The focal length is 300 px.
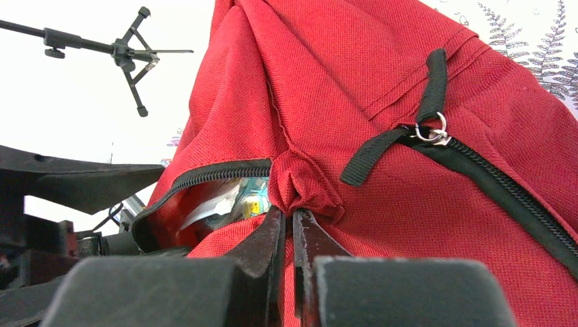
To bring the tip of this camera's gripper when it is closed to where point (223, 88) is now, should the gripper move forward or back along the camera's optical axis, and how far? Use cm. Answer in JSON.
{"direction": "forward", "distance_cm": 2.2}

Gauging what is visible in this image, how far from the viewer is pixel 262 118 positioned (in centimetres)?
16.4

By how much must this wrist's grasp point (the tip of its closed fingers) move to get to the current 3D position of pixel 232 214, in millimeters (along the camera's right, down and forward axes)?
(-35, 10, 27)

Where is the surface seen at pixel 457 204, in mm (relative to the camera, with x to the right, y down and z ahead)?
(83, 19, 147)

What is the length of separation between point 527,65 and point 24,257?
0.336 m

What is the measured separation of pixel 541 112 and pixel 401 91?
0.073 m

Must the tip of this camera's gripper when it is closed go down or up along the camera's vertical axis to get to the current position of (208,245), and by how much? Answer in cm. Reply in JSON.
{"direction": "down", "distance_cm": 2.5}

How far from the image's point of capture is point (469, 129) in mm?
154

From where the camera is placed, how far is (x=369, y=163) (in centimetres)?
14.7

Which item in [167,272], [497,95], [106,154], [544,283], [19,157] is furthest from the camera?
[106,154]

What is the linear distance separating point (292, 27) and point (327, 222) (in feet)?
0.423

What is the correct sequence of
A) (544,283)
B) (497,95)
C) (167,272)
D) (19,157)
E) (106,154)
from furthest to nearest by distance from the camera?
(106,154) → (19,157) → (497,95) → (544,283) → (167,272)

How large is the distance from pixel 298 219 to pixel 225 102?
0.088m

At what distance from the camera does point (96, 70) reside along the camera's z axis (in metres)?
0.682

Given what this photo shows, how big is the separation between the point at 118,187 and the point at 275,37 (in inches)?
6.47

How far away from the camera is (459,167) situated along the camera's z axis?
151 mm

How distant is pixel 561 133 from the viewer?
155 millimetres

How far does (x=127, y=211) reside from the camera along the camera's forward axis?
0.620 meters

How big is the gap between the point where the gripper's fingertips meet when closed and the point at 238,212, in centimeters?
4.1

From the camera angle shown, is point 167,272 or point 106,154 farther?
point 106,154

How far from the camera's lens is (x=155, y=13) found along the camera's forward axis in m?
0.515

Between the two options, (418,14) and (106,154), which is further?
(106,154)

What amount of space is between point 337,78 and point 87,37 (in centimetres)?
71.2

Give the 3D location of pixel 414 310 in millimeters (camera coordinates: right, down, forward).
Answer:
(13, 15, 30)

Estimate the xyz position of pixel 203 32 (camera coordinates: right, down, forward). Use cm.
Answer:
(-12.6, -19.2, 41.9)

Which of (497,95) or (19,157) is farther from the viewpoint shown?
(19,157)

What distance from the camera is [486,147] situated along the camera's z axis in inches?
5.92
